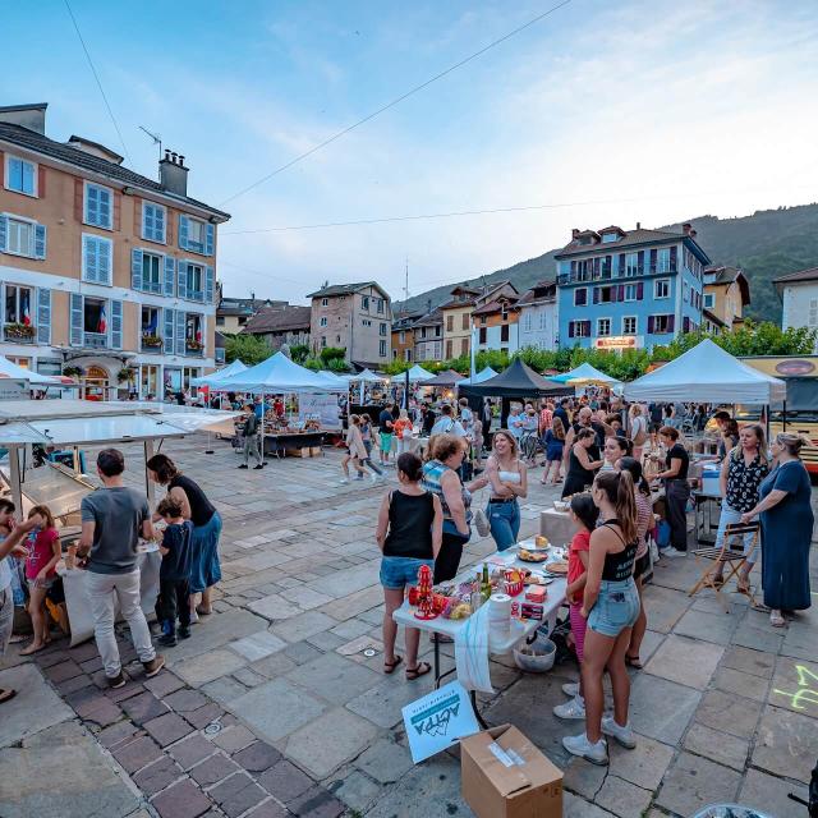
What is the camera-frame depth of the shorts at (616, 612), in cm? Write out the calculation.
Edges: (612, 581), (612, 638)
True size across the line of sight ≈ 31.1 cm
Size in the image = 638 - 581 = 57 px
Focal length ≈ 520 px
Distance = focal length * true size / size in the image = 520 * 31.1 / 57 = 283.7 cm
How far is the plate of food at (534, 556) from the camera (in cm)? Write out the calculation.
Edges: (517, 554), (547, 557)
True size across the line of sight ≈ 24.9 cm
Size in the image = sqrt((547 - 517)^2 + (557 - 554)^2) = 30 px
Distance = focal length * true size / size in the image = 520 * 24.9 / 30 = 431.6 cm
